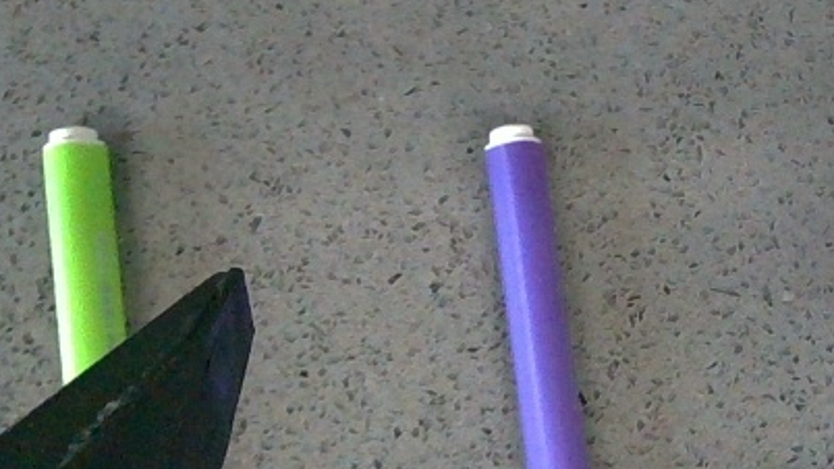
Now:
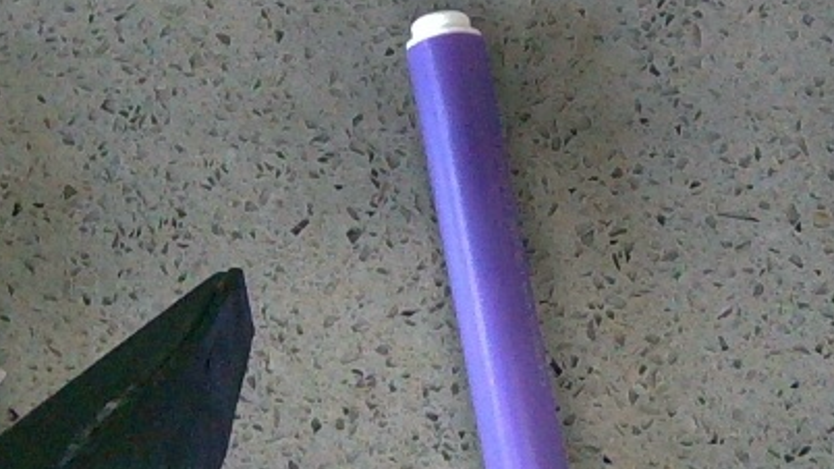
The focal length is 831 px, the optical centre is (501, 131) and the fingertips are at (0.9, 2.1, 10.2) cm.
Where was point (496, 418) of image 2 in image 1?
[539, 425]
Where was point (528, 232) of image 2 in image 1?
[567, 293]
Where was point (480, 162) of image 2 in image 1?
[537, 237]
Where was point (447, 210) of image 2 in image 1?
[510, 270]
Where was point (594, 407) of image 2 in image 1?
[610, 431]
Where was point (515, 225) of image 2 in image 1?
[560, 285]
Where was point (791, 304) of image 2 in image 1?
[762, 361]
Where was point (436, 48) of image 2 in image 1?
[510, 151]
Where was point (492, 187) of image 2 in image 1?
[546, 256]
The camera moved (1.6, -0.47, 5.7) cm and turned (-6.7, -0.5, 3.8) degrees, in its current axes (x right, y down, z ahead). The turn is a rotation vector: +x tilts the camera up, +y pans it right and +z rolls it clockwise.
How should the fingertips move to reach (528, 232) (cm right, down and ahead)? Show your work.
Same point in image 1: (567, 293)
Lens distortion: small
Without the rotation = (567, 293) rotated by (6.7, 0.5, -3.8) degrees = (580, 189)
Parallax in x = 580 - 528 = 52 px
Pixels from centre = 580 - 501 = 79 px
Depth = (focal length * move right - pixels from centre * move ahead) / parallax = (831 * 1.6 - 79 * 5.7) / 52 = (1329.6 - 450.3) / 52 = 879.3 / 52 = 16.9 cm
Right of the camera = (x - centre x) * depth / focal length = (528 - 501) * 16.9 / 831 = 0.5 cm
Down from the camera = (y - centre y) * depth / focal length = (232 - 131) * 16.9 / 831 = 2.1 cm
From the fingertips = (right, down, depth) - fingertips = (0.5, 2.1, 16.9) - (0.9, 2.1, 10.2) = (-0.4, 0.0, 6.7) cm
Is that point where the fingertips would close? no
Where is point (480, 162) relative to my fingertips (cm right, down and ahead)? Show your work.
Same point in image 1: (537, 237)
Lens distortion: small
Without the rotation = (537, 237) rotated by (6.7, 0.5, -3.8) degrees = (548, 137)
Parallax in x = 548 - 480 = 68 px
Pixels from centre = 548 - 501 = 47 px
Depth = (focal length * move right - pixels from centre * move ahead) / parallax = (831 * 1.6 - 47 * 5.7) / 68 = (1329.6 - 267.9) / 68 = 1061.7 / 68 = 15.6 cm
Right of the camera = (x - centre x) * depth / focal length = (480 - 501) * 15.6 / 831 = -0.4 cm
Down from the camera = (y - centre y) * depth / focal length = (162 - 131) * 15.6 / 831 = 0.6 cm
From the fingertips = (right, down, depth) - fingertips = (-0.4, 0.6, 15.6) - (0.9, 2.1, 10.2) = (-1.3, -1.5, 5.4) cm
Is that point where the fingertips would close? no
